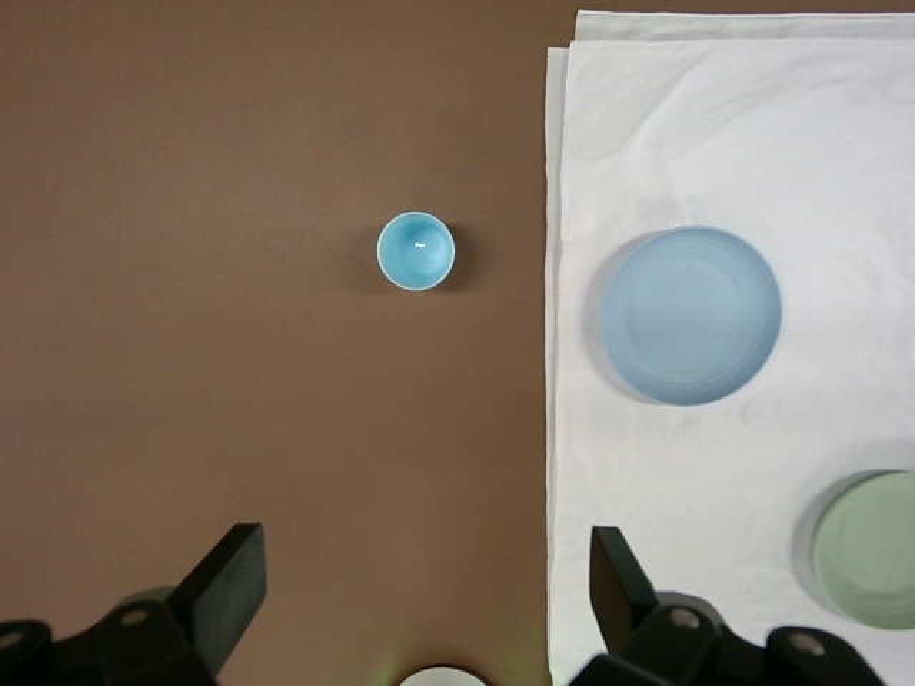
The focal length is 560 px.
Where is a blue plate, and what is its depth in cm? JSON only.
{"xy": [691, 307], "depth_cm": 61.7}
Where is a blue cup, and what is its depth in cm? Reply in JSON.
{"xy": [415, 242], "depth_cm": 59.3}
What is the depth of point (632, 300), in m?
0.617
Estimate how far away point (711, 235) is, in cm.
60.6
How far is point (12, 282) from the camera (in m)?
0.639
